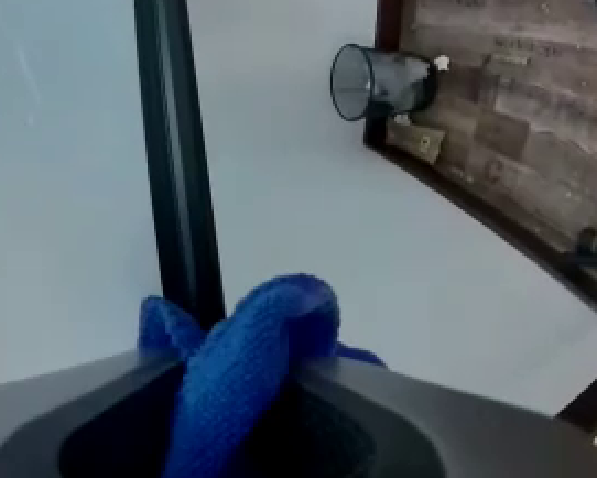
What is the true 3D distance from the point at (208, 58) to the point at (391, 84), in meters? 0.584 meters.
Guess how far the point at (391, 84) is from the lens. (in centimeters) 100.9 centimeters.
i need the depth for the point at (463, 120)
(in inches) 37.5 inches.
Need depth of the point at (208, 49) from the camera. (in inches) 32.5 inches.
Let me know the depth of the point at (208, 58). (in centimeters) 83.8 centimeters.
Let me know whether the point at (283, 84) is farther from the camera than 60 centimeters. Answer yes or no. Yes.
